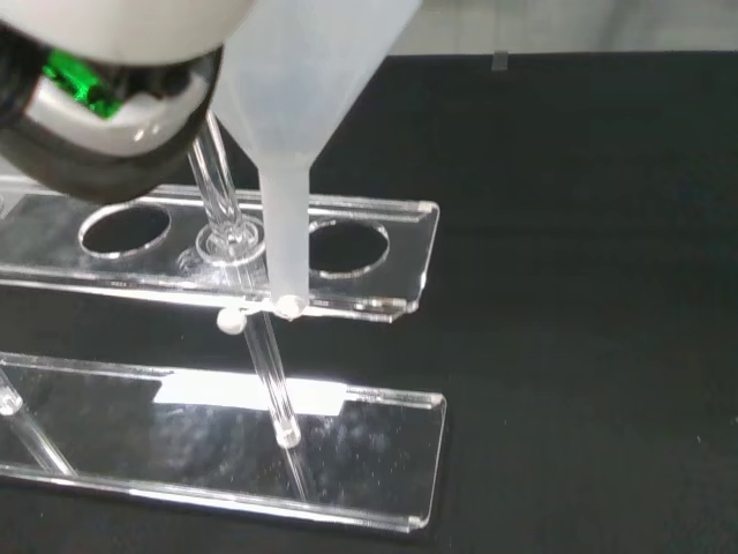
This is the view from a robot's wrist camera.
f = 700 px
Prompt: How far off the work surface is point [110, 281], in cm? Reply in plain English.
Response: It's 19.0 centimeters up.

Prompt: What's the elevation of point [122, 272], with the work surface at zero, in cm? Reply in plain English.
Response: It's 19.1 centimeters up.

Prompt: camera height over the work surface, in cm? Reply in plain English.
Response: It's 39.8 centimeters up.

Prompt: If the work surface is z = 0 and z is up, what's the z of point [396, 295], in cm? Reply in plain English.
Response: It's 18.0 centimeters up.

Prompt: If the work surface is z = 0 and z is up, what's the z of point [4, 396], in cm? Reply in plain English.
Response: Its height is 1.6 centimeters.

